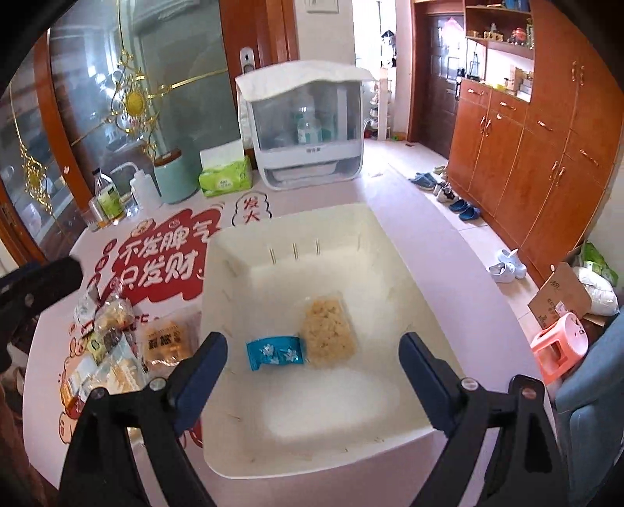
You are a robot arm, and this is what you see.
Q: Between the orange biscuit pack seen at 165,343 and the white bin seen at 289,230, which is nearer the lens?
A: The orange biscuit pack.
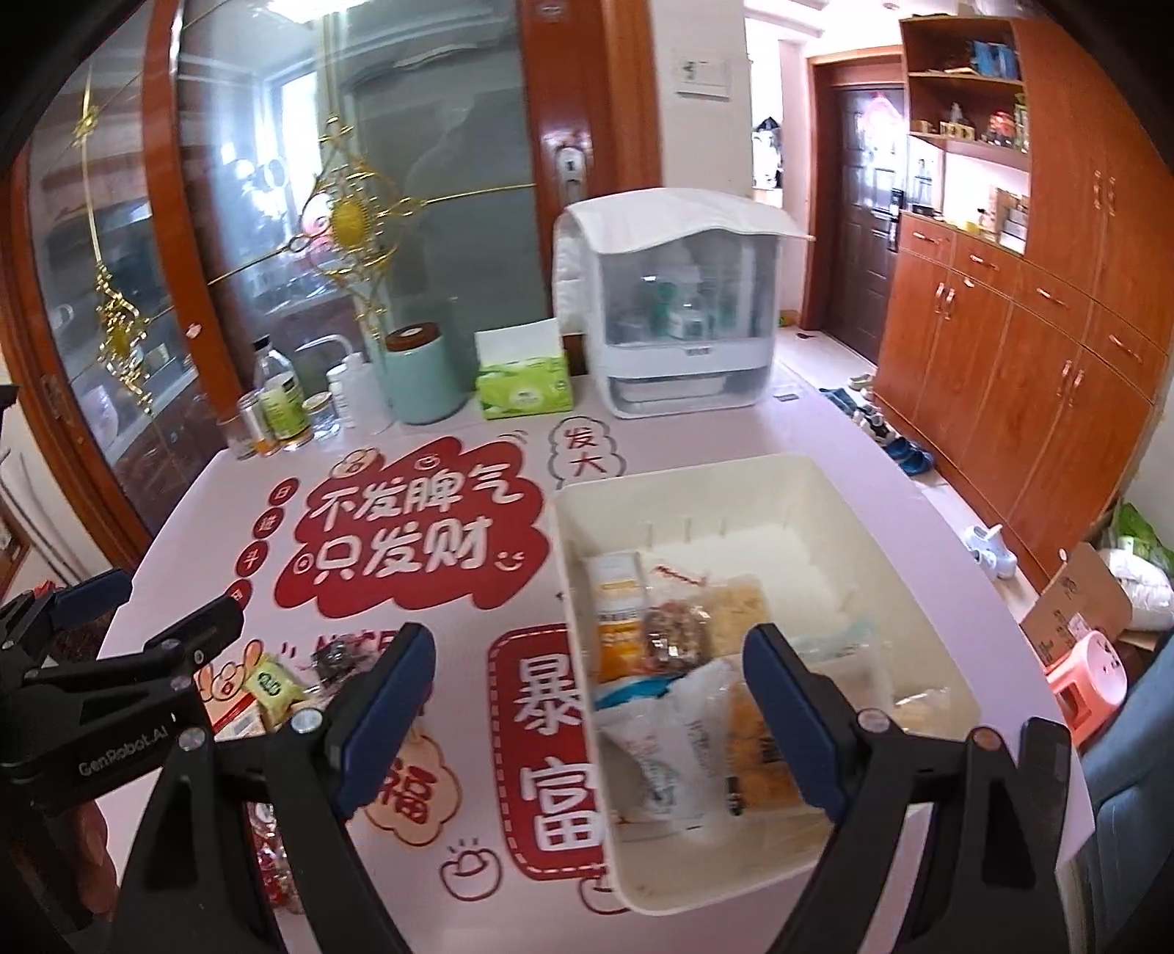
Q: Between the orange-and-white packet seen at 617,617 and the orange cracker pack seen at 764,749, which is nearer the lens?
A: The orange cracker pack.
